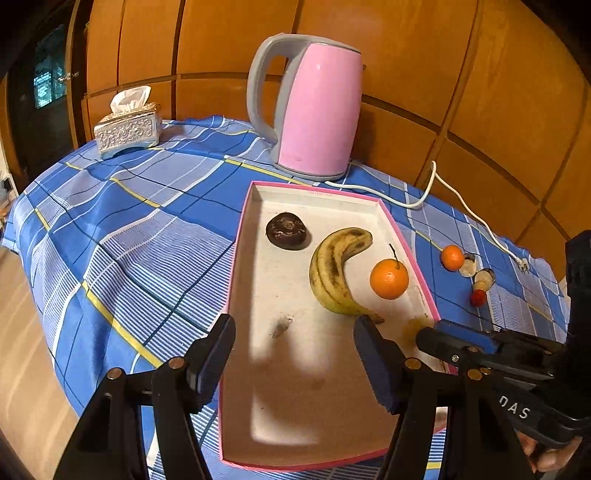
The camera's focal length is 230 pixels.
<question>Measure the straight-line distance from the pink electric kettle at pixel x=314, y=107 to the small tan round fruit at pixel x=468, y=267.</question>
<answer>33.5 cm</answer>
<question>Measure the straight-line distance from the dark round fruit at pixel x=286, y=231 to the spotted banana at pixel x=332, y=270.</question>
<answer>6.4 cm</answer>
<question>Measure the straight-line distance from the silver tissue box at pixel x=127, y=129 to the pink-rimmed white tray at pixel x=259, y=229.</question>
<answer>43.5 cm</answer>
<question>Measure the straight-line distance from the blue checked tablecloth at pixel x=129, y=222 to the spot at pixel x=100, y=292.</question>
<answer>11.4 cm</answer>
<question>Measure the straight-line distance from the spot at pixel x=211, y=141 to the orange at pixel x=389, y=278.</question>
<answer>46.2 cm</answer>
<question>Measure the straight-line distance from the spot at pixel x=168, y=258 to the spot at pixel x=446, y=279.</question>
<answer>35.4 cm</answer>
